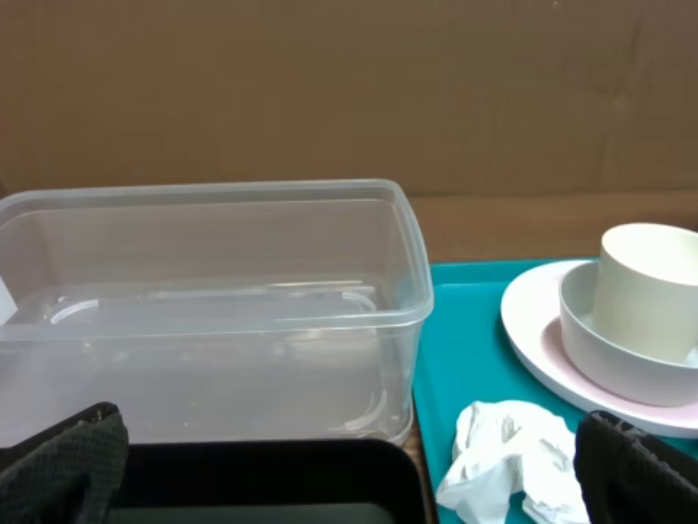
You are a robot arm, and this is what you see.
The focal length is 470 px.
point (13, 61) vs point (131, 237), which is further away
That would be point (13, 61).
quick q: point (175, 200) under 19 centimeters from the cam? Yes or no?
No
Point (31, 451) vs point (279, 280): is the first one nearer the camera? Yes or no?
Yes
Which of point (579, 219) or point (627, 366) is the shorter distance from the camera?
Point (627, 366), by the look of it.
